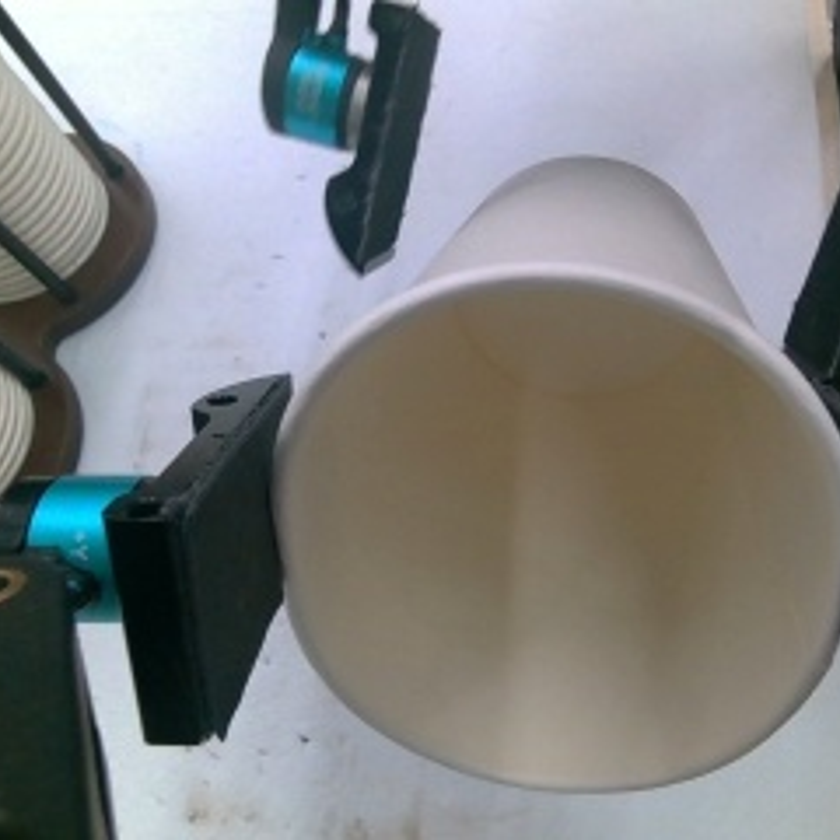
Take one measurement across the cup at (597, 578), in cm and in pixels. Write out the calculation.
Physical size: about 6.5 cm
Edges: (405, 295), (724, 764)
Size in the image = sqrt((724 - 405)^2 + (764 - 295)^2) = 567 px
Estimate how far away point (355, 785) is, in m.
0.24
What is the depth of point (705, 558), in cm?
10.3
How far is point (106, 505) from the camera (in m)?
0.07
